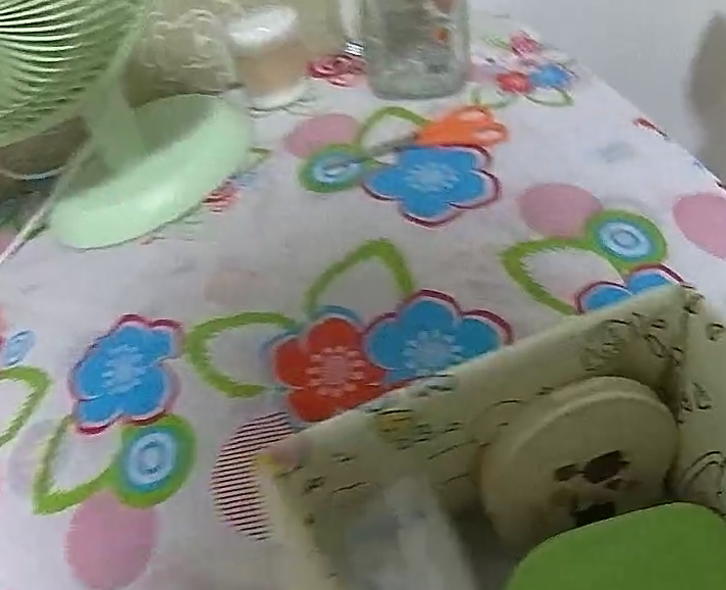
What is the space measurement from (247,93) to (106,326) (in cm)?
24.1

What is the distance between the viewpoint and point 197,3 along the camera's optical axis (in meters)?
0.50

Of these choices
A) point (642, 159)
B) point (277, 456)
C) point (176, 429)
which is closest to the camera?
point (277, 456)

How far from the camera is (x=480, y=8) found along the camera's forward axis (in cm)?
59.1

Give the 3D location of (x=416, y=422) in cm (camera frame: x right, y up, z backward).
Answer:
(1.6, -3.7, -18.0)

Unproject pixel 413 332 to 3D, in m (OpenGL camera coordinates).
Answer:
(0.026, -0.019, -0.320)

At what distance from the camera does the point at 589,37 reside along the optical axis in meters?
0.65

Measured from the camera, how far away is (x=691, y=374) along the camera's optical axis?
0.19 meters

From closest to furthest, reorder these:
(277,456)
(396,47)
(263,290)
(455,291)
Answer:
(277,456)
(455,291)
(263,290)
(396,47)

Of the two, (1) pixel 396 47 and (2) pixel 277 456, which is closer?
(2) pixel 277 456

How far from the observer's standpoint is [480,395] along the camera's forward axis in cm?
18.3

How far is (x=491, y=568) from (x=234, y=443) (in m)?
0.14

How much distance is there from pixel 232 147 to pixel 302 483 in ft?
1.11

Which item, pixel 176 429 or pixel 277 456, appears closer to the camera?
pixel 277 456

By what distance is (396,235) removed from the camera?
37.3cm

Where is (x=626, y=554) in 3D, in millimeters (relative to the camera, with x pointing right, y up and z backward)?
(87, -83, -180)

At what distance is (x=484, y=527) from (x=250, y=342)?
16.5 cm

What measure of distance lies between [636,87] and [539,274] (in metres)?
0.52

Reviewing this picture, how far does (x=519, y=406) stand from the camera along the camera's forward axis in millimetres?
191

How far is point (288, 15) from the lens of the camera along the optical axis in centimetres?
47.3

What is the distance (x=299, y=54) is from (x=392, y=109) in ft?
0.31

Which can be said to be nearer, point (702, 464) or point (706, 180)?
point (702, 464)

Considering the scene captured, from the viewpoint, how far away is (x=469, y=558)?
225mm
